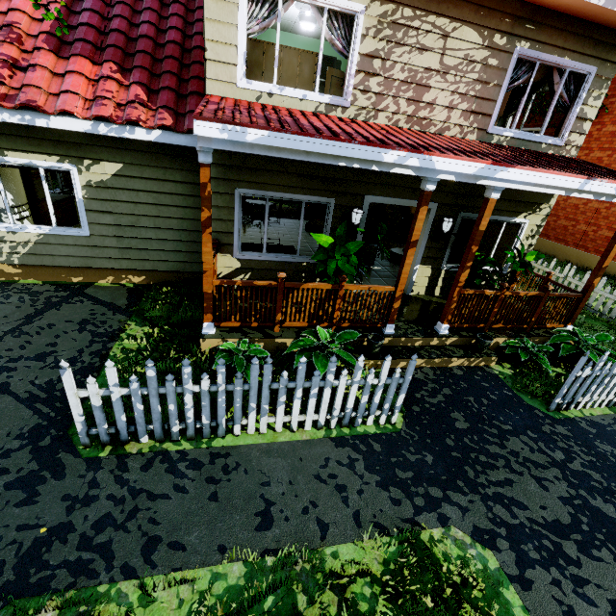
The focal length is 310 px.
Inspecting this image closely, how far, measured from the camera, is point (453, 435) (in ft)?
14.7

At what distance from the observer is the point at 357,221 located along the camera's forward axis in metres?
6.38

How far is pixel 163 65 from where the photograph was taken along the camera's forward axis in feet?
19.5

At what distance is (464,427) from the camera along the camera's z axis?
4641 mm

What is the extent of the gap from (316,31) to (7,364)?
33.9 ft

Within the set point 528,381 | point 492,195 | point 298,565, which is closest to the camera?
point 298,565

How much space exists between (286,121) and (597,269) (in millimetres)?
6812

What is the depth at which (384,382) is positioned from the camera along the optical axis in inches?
161

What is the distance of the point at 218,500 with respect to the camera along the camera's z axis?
10.7ft

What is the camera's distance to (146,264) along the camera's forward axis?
710 centimetres

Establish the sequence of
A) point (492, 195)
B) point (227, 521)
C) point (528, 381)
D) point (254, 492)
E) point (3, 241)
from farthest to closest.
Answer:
point (3, 241), point (528, 381), point (492, 195), point (254, 492), point (227, 521)

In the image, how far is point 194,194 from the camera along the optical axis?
260 inches

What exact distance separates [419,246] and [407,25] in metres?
4.05

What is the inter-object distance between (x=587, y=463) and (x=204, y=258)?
621 cm

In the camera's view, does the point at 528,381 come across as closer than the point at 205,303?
No

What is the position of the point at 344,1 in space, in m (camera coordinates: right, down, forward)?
(0.58, -4.89, 4.92)

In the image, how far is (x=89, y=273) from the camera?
697 cm

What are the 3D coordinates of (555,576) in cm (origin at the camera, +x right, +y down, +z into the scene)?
(245, 266, 305)

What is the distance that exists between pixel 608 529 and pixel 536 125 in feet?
65.3

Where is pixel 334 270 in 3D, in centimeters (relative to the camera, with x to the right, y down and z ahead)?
(47, -66, 548)

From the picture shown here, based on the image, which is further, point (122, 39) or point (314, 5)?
point (122, 39)

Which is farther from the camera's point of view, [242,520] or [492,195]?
[492,195]

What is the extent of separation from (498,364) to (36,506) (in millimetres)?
7288
